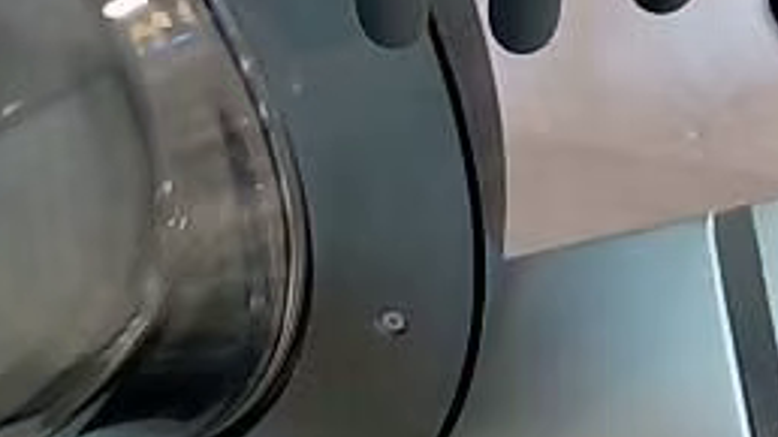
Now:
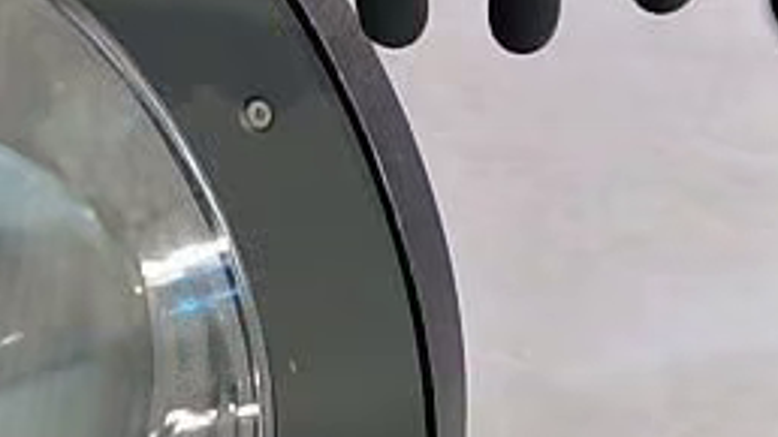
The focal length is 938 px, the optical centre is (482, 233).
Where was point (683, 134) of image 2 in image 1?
out of view
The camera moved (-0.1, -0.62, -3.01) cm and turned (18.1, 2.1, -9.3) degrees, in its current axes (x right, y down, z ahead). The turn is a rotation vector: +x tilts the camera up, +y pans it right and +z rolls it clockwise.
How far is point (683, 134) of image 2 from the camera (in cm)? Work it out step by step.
Match in image 1: out of view, so can't triangulate
Depth ≈ 90.9 cm
